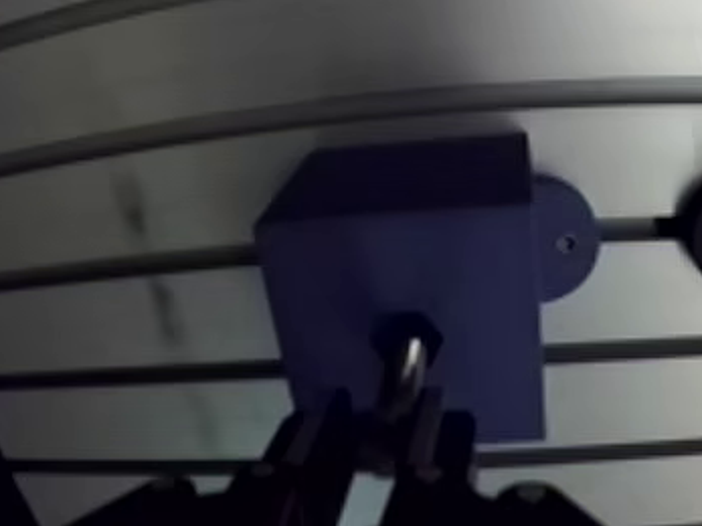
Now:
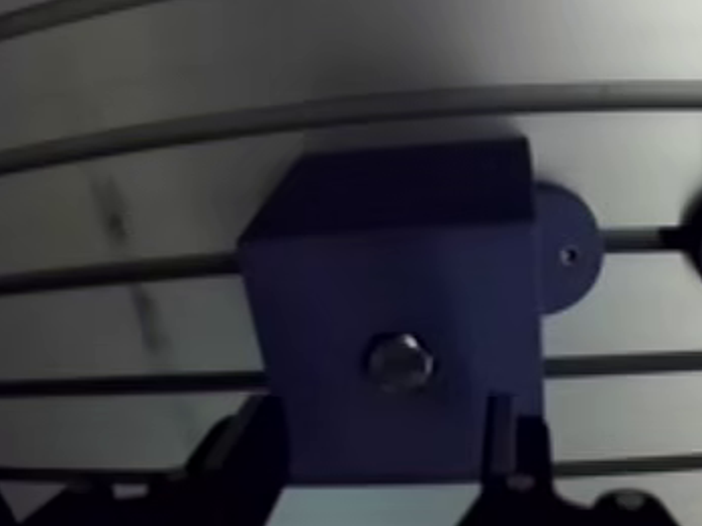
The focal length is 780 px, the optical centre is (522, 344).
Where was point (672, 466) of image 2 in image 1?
[676, 450]
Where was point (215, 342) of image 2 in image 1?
[232, 332]
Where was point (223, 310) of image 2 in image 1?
[240, 300]
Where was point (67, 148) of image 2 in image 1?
[88, 146]
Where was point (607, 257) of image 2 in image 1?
[604, 246]
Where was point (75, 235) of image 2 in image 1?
[96, 230]
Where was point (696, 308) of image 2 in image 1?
[691, 294]
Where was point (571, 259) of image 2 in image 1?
[569, 248]
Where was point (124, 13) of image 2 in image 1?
[144, 16]
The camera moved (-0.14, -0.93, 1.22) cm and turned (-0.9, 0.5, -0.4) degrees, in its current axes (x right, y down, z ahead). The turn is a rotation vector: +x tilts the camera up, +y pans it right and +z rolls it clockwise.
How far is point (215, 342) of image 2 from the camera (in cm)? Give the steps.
In image 1: (232, 332)
Lens distortion: too large to triangulate
Depth ~ 27.8 cm
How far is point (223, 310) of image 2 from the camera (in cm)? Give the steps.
In image 1: (240, 300)
Lens distortion: too large to triangulate
Depth ~ 27.1 cm
